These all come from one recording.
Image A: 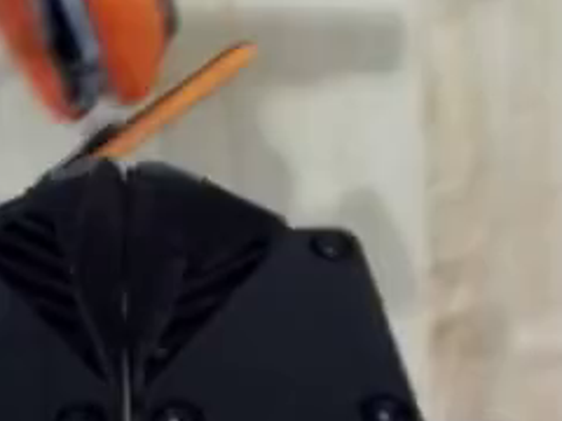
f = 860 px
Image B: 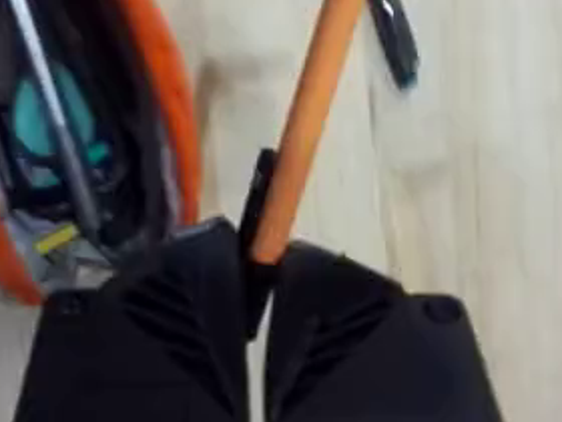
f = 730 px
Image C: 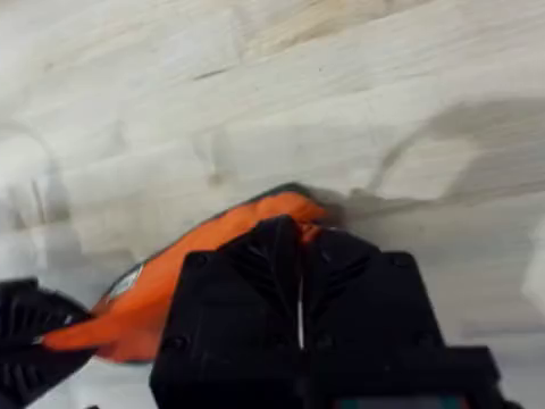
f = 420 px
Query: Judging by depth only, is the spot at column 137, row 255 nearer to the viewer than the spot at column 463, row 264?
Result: nope
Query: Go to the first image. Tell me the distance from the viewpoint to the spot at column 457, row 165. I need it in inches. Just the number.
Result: 18.6
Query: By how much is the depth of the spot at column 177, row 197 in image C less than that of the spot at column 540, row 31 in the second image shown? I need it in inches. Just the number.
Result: 3.2
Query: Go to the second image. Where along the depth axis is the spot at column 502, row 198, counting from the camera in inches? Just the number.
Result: 16.9
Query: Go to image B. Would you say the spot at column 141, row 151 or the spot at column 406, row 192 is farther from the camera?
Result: spot at column 406, row 192
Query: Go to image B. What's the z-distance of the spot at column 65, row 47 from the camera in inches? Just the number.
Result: 11.6
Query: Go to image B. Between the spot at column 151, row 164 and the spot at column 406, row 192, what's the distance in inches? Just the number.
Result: 6.5
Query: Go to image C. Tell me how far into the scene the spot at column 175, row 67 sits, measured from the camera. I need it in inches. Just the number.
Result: 13.9
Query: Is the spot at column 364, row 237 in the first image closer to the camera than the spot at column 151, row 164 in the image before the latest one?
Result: nope
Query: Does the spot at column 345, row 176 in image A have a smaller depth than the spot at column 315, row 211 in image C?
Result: nope
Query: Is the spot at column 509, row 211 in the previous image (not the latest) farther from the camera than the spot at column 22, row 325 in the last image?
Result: yep
